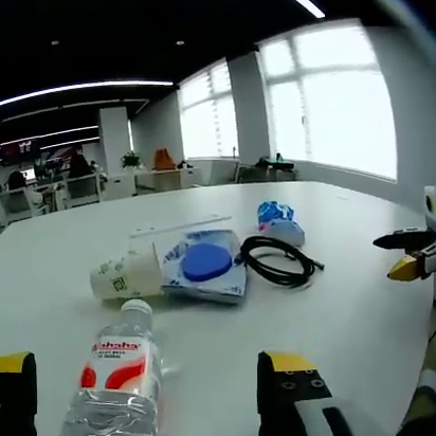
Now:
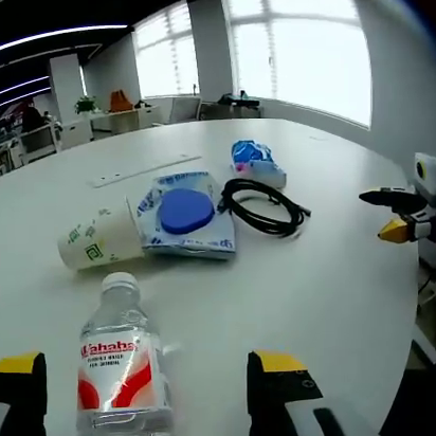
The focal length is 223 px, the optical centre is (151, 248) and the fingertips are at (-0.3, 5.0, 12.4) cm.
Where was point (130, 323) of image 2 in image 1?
[137, 333]
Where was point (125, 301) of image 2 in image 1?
[138, 320]
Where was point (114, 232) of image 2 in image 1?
[139, 270]
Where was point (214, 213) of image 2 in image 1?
[231, 265]
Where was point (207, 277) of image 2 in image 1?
[217, 318]
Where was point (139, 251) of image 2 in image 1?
[158, 289]
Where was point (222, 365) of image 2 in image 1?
[217, 389]
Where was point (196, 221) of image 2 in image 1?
[213, 271]
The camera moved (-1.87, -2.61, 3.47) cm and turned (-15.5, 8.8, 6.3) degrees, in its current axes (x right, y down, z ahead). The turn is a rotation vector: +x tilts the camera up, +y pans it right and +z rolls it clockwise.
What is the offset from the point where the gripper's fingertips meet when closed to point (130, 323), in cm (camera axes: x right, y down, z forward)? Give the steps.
Same point in image 1: (137, 333)
Lens distortion: small
Corrected for the turn = (137, 333) rotated by (15.5, -8.8, -6.3) degrees = (110, 273)
Parallax in y = 273 - 323 = -50 px
Pixels from centre = 273 - 248 = 25 px
Depth = (focal length · move down - pixels from centre · move ahead) / parallax = (223 · (-2.61) - 25 · 3.47) / (-50) = (-582.03 - 86.75) / (-50) = -668.78 / (-50) = 13.4 cm
Right of the camera ≈ -1.3 cm
Down from the camera ≈ 4.7 cm
From the fingertips = (right, down, depth) - fingertips = (-1.3, 4.7, 13.4) - (-0.3, 5.0, 12.4) = (-1.0, -0.3, 1.0) cm
Is that point where the fingertips would close? maybe
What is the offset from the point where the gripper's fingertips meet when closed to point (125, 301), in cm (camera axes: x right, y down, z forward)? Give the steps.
Same point in image 1: (138, 320)
Lens distortion: small
Corrected for the turn = (138, 320) rotated by (15.5, -8.8, -6.3) degrees = (109, 261)
Parallax in y = 261 - 301 = -40 px
Pixels from centre = 261 - 248 = 13 px
Depth = (focal length · move down - pixels from centre · move ahead) / parallax = (223 · (-2.61) - 13 · 3.47) / (-40) = (-582.03 - 45.11) / (-40) = -627.14 / (-40) = 15.7 cm
Right of the camera = (x - centre x) · depth / focal length = (125 - 151) · 15.7 / 223 = -1.8 cm
Down from the camera = (y - centre y) · depth / focal length = (301 - 248) · 15.7 / 223 = 3.7 cm
From the fingertips = (right, down, depth) - fingertips = (-1.8, 3.7, 15.7) - (-0.3, 5.0, 12.4) = (-1.5, -1.3, 3.3) cm
Is that point where the fingertips would close? no
